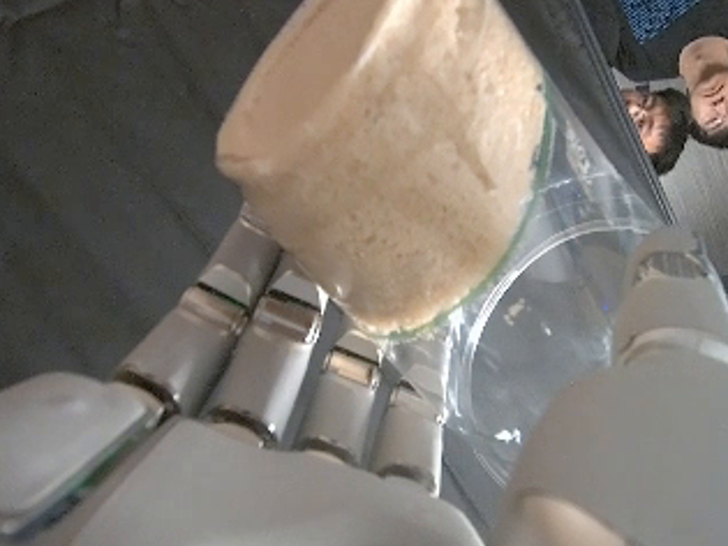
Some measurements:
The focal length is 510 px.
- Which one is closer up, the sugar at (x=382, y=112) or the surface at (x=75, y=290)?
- The sugar at (x=382, y=112)
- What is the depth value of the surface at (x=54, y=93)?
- 49 cm
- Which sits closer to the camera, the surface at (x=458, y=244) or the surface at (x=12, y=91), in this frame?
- The surface at (x=458, y=244)
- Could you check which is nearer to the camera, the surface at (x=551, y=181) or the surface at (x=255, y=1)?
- The surface at (x=551, y=181)
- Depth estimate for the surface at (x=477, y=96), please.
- 9 cm
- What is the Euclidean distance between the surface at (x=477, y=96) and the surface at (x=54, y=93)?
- 51 cm
